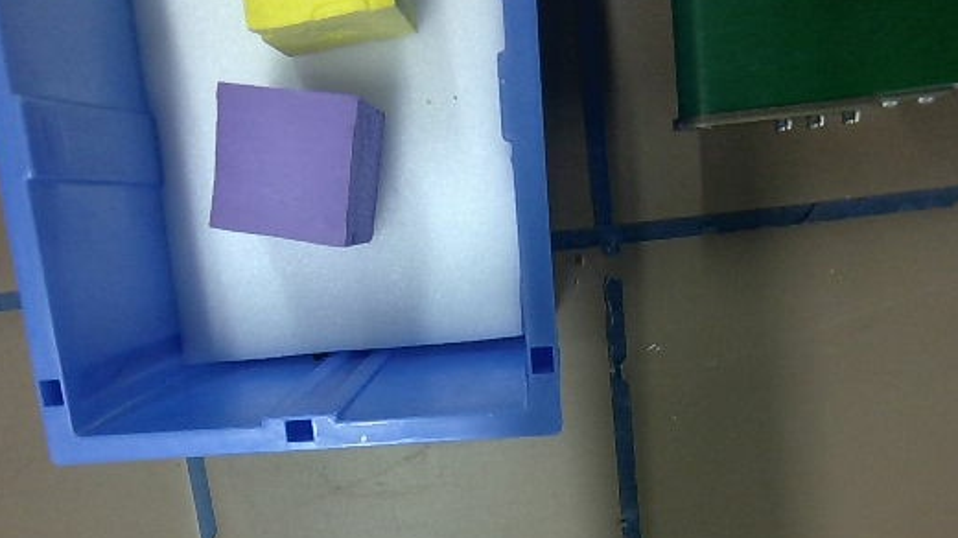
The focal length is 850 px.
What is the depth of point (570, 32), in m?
0.420
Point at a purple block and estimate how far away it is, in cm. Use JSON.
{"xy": [295, 152], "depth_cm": 35.0}
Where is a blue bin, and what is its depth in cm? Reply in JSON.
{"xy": [50, 10], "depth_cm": 33.4}
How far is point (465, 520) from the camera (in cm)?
48.5
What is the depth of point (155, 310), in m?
0.407
